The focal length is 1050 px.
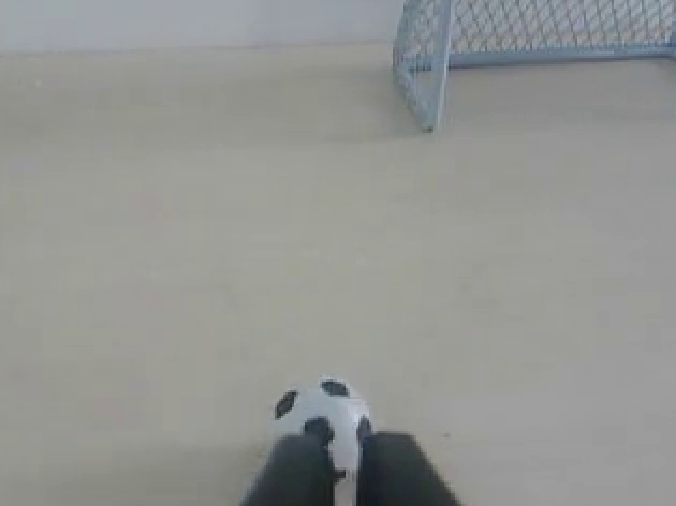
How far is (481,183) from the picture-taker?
0.553 m

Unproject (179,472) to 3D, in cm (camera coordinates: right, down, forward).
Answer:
(-5.7, 7.9, 37.6)

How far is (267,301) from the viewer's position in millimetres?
462

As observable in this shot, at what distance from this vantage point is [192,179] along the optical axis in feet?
1.810

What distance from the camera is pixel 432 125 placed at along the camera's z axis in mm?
602

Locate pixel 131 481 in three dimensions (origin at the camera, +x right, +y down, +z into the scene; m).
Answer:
(-0.073, 0.081, 0.372)

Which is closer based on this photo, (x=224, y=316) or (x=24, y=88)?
(x=224, y=316)

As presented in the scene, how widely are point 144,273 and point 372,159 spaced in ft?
0.506

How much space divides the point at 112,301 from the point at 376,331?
11.6 cm

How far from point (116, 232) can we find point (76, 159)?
81 mm

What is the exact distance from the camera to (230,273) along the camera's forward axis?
1.571 feet

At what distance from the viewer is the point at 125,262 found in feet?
1.593

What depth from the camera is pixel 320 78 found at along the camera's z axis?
664 millimetres

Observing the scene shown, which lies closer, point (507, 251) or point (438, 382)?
point (438, 382)

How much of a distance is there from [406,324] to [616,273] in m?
0.106

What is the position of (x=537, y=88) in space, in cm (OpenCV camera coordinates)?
(12.2, -10.1, 65.0)

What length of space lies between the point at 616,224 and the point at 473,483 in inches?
7.80

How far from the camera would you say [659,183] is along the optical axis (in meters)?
0.554

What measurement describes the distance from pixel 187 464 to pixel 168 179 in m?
0.210

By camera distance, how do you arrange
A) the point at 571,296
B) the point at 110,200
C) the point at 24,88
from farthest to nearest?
1. the point at 24,88
2. the point at 110,200
3. the point at 571,296

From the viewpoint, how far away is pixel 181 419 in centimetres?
39.9

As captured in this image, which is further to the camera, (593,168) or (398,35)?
(398,35)

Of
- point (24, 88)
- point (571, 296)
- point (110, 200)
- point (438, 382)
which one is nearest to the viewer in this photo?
point (438, 382)
